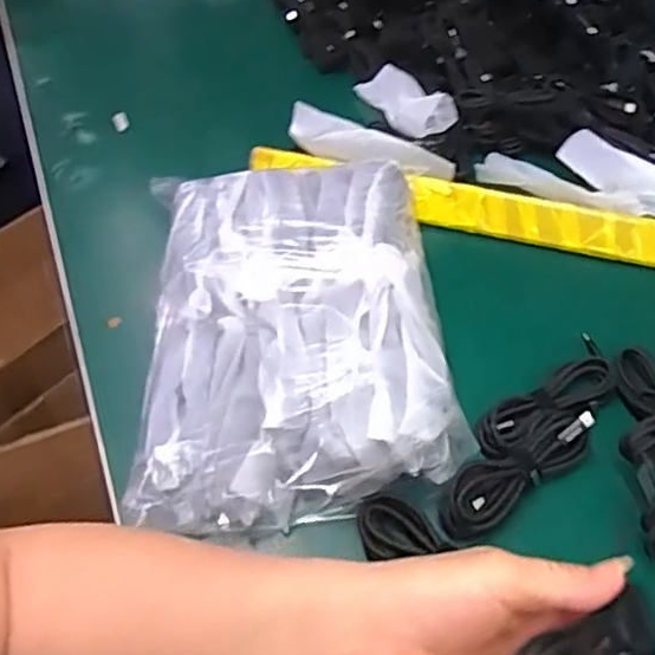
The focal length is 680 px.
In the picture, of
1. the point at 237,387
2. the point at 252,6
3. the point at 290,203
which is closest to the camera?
the point at 237,387

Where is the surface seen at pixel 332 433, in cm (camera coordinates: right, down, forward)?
(0.5, 5.9, 41.9)

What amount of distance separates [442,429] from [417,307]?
0.286 ft

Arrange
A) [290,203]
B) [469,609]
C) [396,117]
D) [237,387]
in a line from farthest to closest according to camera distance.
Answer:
1. [396,117]
2. [290,203]
3. [237,387]
4. [469,609]

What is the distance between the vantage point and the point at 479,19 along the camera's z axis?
674mm

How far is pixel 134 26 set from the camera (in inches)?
39.57

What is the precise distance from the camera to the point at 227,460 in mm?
420

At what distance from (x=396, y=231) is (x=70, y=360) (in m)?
0.638

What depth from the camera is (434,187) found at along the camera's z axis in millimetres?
589

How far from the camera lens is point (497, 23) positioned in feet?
2.180

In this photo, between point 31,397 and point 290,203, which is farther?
point 31,397

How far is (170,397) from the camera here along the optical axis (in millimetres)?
465

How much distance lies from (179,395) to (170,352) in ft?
0.114

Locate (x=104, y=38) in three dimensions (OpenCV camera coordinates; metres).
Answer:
(-0.336, -0.439, 1.015)

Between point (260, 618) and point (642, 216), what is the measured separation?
0.430 metres

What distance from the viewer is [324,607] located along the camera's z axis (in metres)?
0.327

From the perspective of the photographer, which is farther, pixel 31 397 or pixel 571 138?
pixel 31 397

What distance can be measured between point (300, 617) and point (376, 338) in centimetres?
16.2

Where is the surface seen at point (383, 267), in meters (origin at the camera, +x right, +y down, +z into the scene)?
(0.041, -0.043, 0.477)

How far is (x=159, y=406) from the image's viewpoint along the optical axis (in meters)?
0.459

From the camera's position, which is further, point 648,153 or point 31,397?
point 31,397

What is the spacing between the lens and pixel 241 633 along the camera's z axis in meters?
0.337

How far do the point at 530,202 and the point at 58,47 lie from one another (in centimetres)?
79.2
